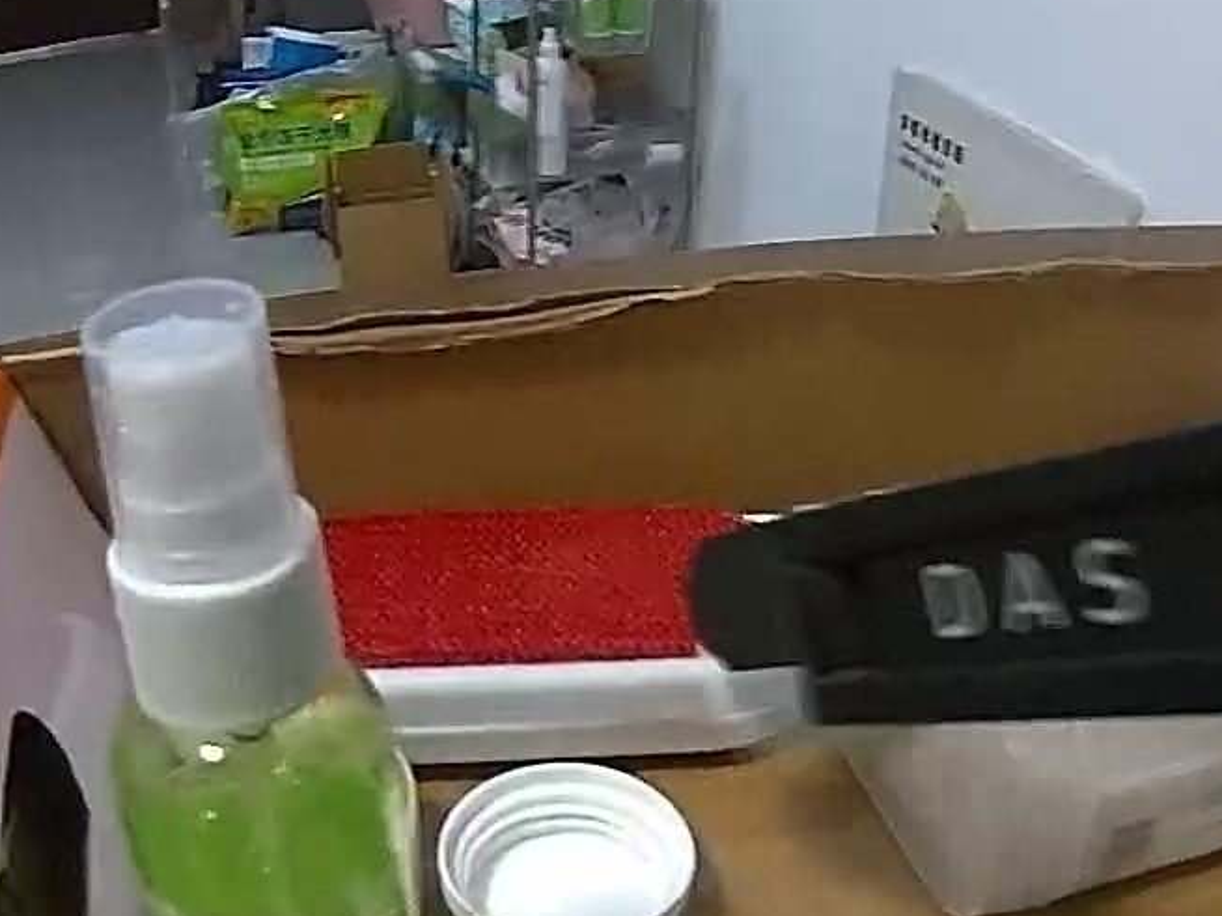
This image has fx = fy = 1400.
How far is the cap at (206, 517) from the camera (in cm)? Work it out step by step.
Actual span: about 4.4 cm
Edges: (161, 283), (248, 727)
Apparent span = sqrt((248 - 161)^2 + (727 - 283)^2) = 452 px
Depth = focal length * actual span / apparent span = 1400 * 4.4 / 452 = 13.6 cm
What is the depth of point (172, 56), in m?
3.576
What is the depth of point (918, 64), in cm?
135.6
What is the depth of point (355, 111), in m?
2.390
